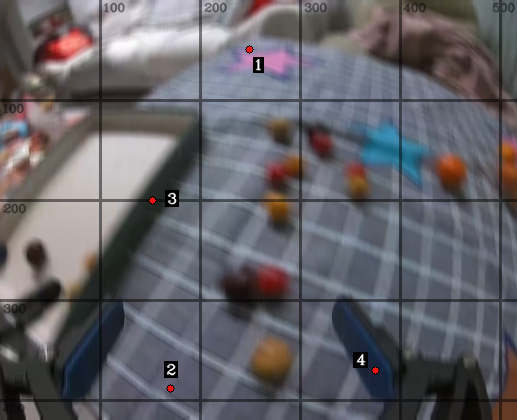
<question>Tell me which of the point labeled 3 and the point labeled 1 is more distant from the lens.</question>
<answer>The point labeled 1.</answer>
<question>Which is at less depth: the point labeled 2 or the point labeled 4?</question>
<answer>The point labeled 4.</answer>
